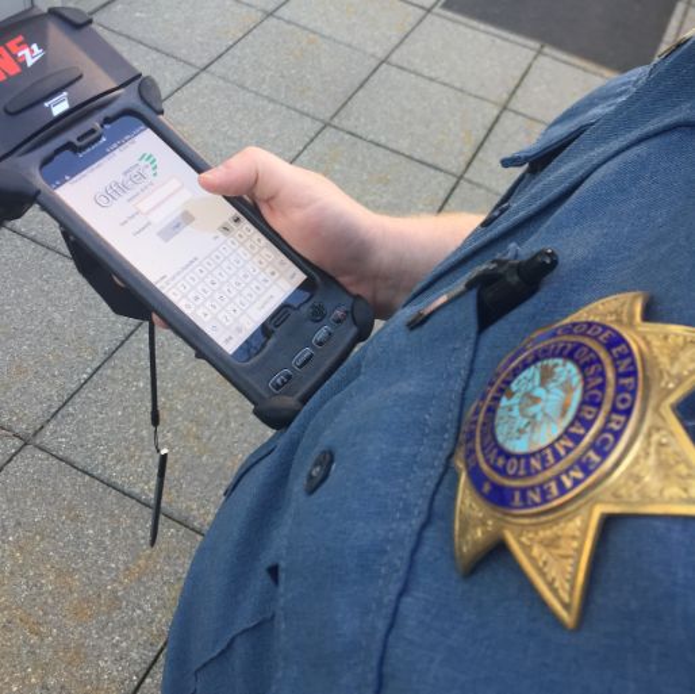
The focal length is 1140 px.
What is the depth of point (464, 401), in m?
0.36
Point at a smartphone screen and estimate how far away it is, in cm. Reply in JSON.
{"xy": [177, 234], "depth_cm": 50.2}
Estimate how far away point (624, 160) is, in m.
0.38
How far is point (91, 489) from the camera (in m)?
0.69
